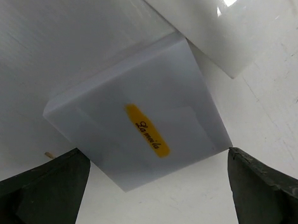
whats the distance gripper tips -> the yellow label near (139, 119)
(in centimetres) Around 3 cm
